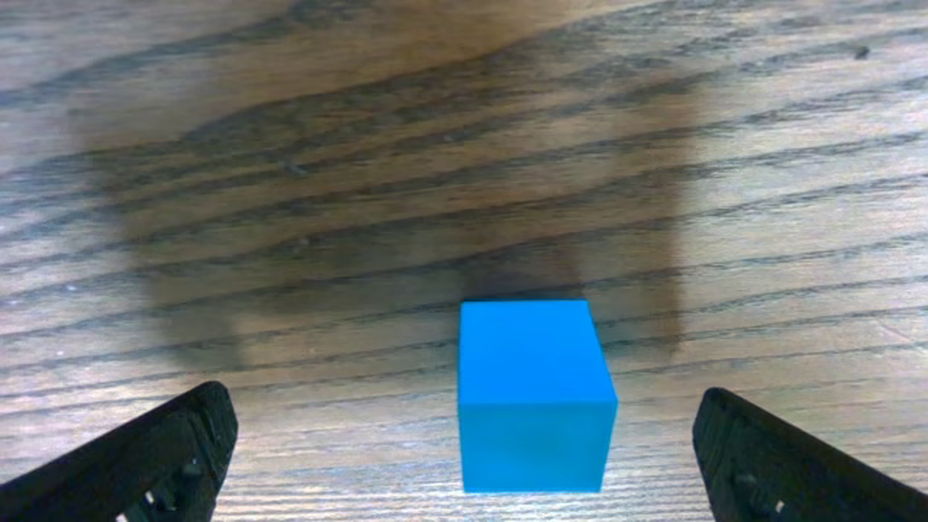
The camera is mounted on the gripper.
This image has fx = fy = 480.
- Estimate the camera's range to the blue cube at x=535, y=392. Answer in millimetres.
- 76 mm.
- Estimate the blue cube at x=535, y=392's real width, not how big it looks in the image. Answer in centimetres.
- 2.5 cm.
